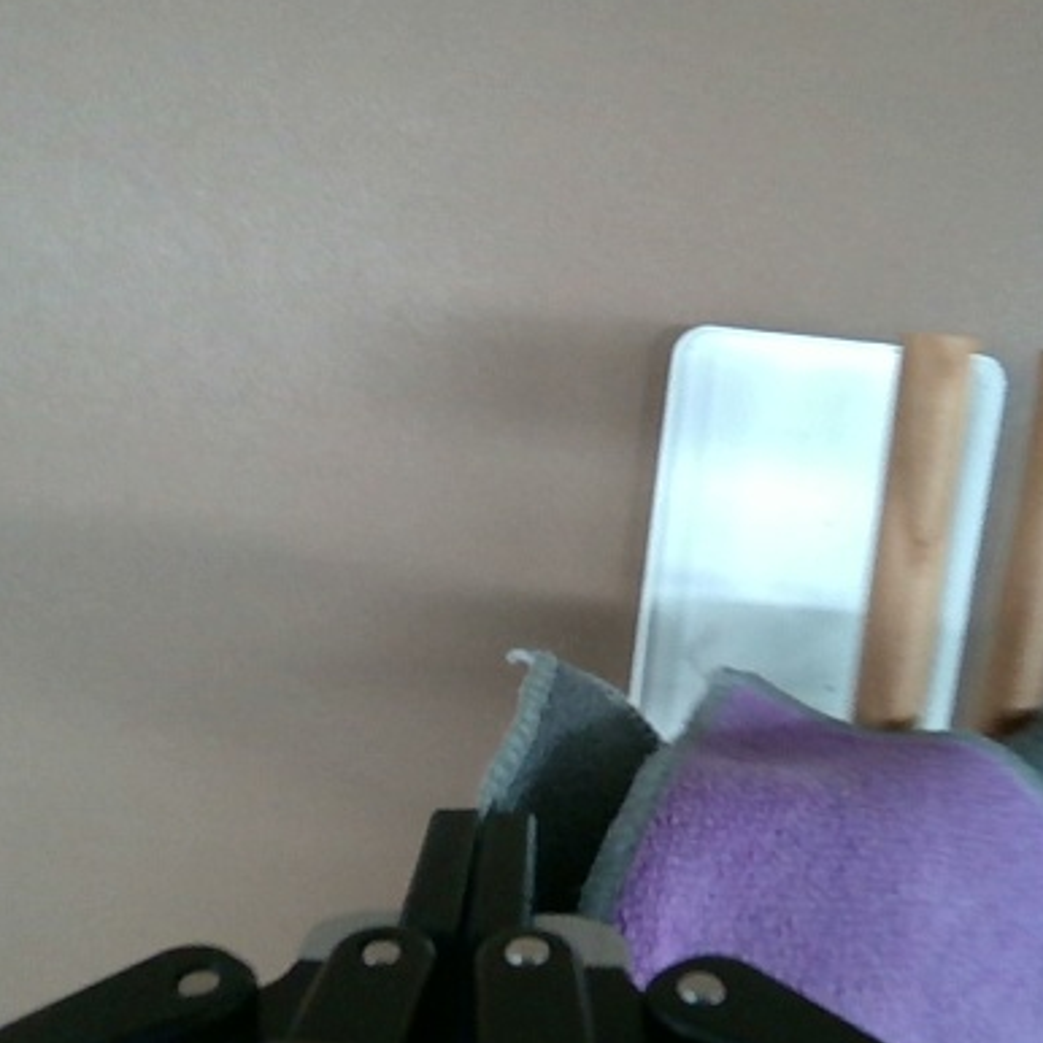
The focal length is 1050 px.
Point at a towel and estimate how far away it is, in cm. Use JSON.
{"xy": [890, 898], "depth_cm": 17.0}
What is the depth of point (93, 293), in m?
0.323
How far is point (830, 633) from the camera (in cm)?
33.9
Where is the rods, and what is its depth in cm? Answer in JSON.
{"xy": [917, 506], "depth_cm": 29.7}
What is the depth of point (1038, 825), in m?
0.184
